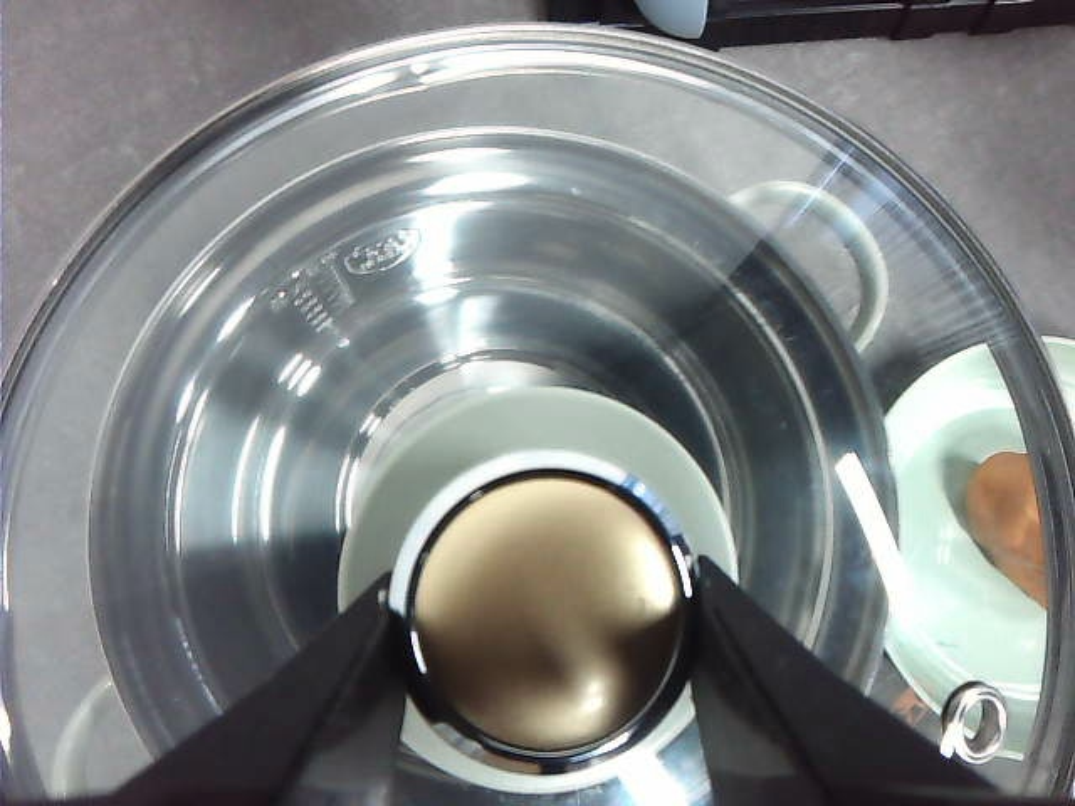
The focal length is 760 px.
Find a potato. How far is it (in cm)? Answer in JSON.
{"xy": [1017, 511], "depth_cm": 34.7}
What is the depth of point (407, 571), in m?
0.110
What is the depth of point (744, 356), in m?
0.282
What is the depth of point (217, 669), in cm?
22.5
